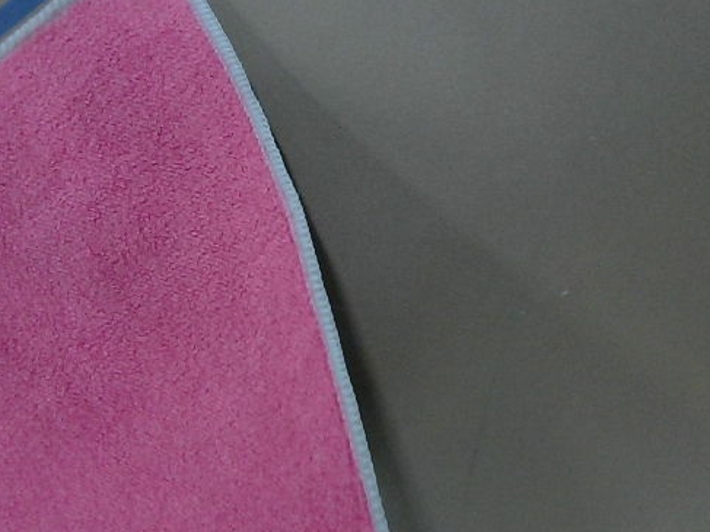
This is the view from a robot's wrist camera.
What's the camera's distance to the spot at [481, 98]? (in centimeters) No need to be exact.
Around 23 cm.
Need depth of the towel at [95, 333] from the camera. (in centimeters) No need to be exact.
I'd estimate 26 cm.
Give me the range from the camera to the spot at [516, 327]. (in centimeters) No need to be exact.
23 cm or so.
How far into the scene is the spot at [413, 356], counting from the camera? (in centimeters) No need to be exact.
24 cm, roughly.
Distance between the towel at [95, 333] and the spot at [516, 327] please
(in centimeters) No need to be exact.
Approximately 16 cm.
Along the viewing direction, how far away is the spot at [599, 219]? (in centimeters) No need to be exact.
About 22 cm from the camera.
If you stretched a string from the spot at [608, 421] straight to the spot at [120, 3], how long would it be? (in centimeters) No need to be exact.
~23 cm
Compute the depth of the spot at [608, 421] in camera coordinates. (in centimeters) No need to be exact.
Around 22 cm.
